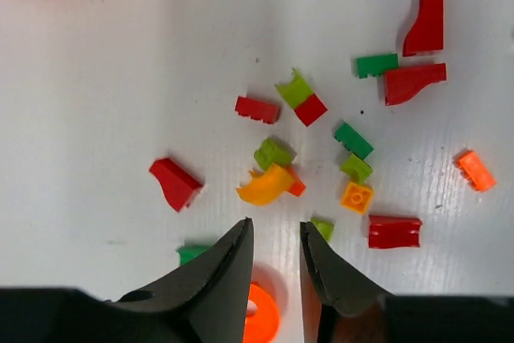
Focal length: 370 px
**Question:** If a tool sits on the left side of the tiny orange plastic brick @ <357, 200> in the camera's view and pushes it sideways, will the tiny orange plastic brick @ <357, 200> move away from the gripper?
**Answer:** yes

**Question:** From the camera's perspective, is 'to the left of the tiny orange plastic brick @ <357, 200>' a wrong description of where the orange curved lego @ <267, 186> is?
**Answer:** no

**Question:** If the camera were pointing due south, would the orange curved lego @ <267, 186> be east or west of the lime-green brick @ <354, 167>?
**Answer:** east

